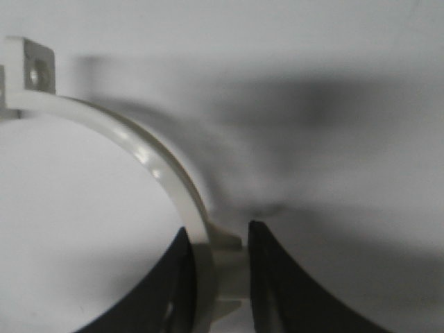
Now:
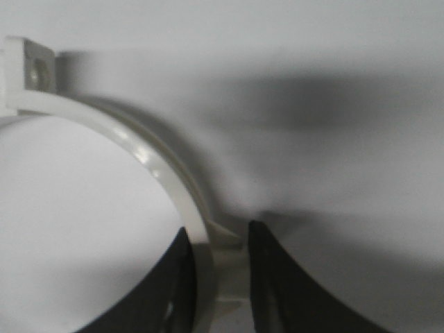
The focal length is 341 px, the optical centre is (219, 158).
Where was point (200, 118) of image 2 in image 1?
[156, 128]
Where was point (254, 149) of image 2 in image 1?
[203, 157]
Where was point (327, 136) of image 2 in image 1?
[268, 146]
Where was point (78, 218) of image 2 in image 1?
[46, 216]
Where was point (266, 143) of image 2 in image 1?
[214, 152]
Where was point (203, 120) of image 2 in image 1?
[158, 130]
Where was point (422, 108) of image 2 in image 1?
[351, 123]
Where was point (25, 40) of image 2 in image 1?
moved
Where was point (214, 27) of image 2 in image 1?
[168, 48]
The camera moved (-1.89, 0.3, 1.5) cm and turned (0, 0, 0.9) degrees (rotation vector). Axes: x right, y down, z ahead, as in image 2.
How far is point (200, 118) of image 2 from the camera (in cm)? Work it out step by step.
Same point in image 1: (156, 128)
Lens distortion: small
With the camera's turn undone = (156, 128) rotated by (0, 0, -0.9) degrees = (156, 129)
Parallax in x = 156 - 200 = -44 px
Pixels from centre = 156 - 219 = -63 px
Depth = (focal length * move right - pixels from centre * move ahead) / parallax = (341 * (-1.89) - (-63) * 1.5) / (-44) = (-644.49 - (-94.5)) / (-44) = -549.99 / (-44) = 12.5 cm
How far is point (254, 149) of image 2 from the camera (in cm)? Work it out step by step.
Same point in image 1: (203, 157)
Lens distortion: small
With the camera's turn undone = (203, 157) rotated by (0, 0, -0.9) degrees = (203, 157)
Parallax in x = 203 - 254 = -51 px
Pixels from centre = 203 - 219 = -16 px
Depth = (focal length * move right - pixels from centre * move ahead) / parallax = (341 * (-1.89) - (-16) * 1.5) / (-51) = (-644.49 - (-24)) / (-51) = -620.49 / (-51) = 12.2 cm
